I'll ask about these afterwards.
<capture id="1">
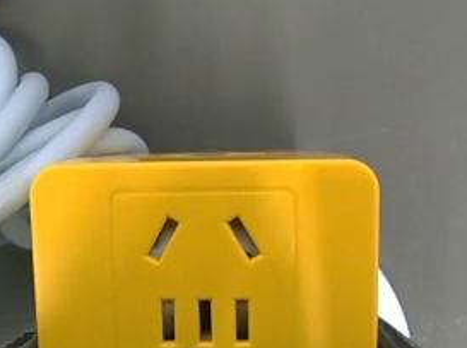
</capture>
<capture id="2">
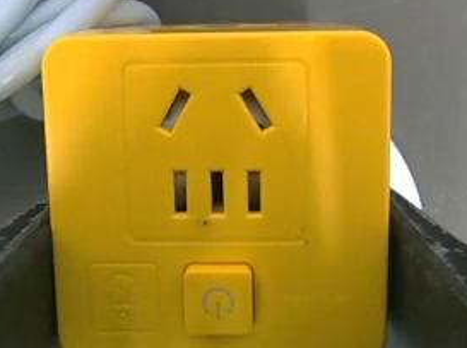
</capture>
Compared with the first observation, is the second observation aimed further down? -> Yes.
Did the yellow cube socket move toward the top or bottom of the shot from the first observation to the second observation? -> Top.
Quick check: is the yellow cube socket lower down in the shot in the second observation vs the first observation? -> No.
